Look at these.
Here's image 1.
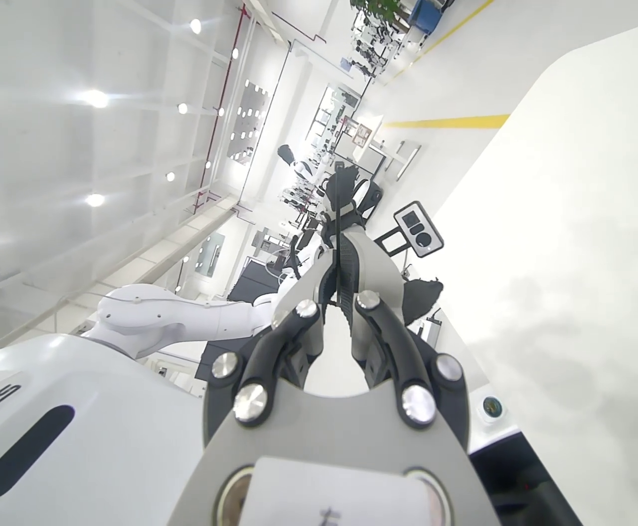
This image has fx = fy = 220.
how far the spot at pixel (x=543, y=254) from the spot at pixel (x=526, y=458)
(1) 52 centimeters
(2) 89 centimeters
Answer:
1
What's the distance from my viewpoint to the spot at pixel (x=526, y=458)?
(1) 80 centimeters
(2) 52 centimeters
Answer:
2
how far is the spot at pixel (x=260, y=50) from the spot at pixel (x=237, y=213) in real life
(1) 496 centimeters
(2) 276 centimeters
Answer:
1
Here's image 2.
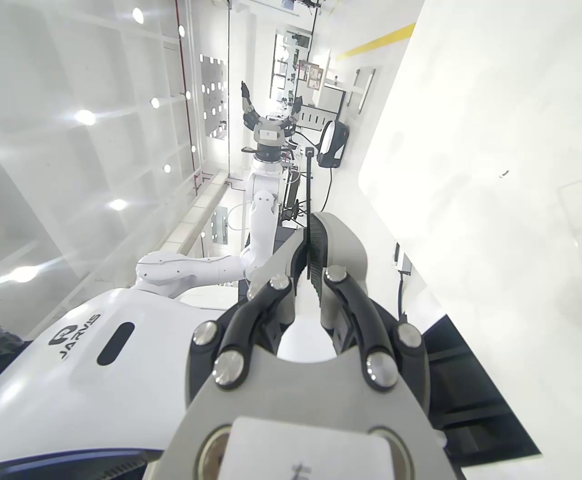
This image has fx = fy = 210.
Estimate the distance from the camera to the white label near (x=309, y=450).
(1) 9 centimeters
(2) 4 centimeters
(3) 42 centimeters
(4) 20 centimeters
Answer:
2
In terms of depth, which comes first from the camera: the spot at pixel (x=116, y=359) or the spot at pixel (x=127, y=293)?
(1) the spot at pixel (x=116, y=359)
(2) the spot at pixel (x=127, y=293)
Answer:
1
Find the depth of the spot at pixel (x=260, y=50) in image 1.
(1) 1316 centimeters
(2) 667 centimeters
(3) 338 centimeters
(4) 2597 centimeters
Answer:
2
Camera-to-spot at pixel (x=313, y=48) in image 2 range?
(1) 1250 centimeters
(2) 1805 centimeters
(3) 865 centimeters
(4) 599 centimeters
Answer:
4
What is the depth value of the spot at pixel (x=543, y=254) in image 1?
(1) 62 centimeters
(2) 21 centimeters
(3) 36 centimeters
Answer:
3
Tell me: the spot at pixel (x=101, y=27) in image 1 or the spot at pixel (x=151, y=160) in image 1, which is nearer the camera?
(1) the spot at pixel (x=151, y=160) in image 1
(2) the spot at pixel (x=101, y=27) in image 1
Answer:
2
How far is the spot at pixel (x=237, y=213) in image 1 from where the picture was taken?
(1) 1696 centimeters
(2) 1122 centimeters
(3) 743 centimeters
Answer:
3
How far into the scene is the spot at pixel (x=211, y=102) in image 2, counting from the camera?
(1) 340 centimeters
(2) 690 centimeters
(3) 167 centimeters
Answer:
2
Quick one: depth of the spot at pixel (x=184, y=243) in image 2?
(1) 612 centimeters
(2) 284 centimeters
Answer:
1
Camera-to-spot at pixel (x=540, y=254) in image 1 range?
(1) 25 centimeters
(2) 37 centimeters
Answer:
2
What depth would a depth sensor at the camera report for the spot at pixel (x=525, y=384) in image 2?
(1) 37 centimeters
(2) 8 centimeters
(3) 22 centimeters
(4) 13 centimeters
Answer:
3
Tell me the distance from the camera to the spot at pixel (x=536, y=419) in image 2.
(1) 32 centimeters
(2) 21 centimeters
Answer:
2
